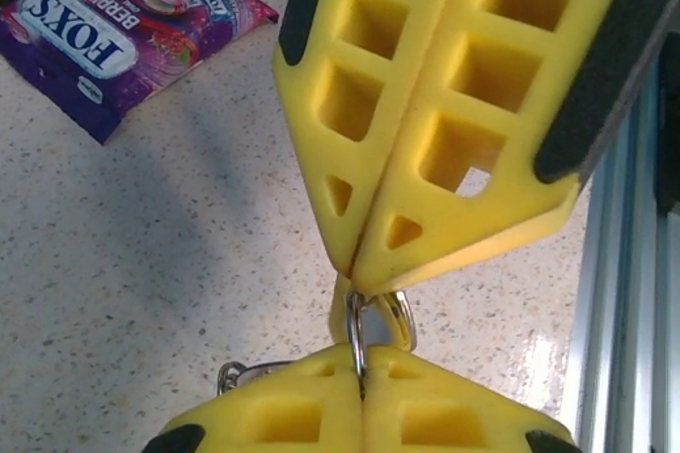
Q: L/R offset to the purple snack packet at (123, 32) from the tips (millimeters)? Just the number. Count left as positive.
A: 162
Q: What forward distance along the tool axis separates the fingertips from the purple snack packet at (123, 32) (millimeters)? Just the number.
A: 276
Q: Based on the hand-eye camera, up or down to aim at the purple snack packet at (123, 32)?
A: up
